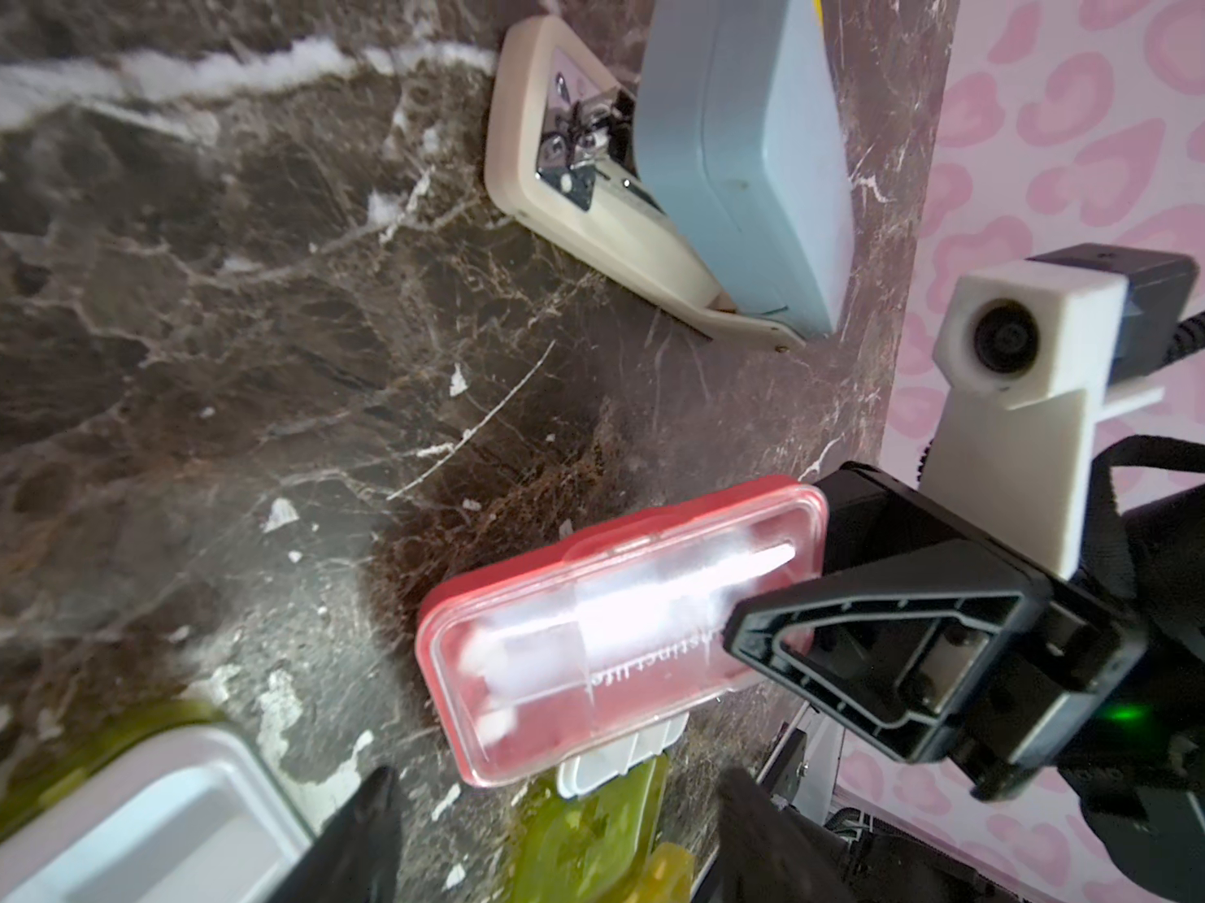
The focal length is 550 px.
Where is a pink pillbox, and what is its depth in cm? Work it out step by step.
Location: (606, 633)
Edge pixels: (433, 698), (822, 550)
Size in the image = sqrt((822 - 433)^2 + (698 - 550)^2) = 416 px
Physical size ≈ 11.3 cm
Distance from the camera = focal length * physical size / size in the image = 550 * 11.3 / 416 = 14.9 cm
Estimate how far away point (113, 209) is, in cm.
8.3
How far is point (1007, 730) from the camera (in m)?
0.161
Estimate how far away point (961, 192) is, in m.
0.504
